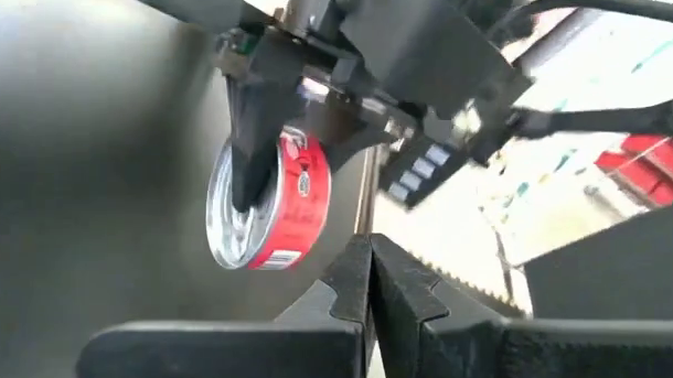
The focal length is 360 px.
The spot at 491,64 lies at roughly 13.3 centimeters from the camera.
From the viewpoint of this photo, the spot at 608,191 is 376.9 centimeters away.
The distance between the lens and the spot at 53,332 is 22.7 centimeters.
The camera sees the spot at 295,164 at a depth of 17.5 centimeters.
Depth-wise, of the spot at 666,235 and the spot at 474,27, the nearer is the spot at 474,27.
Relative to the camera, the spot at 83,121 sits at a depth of 32.9 centimeters.
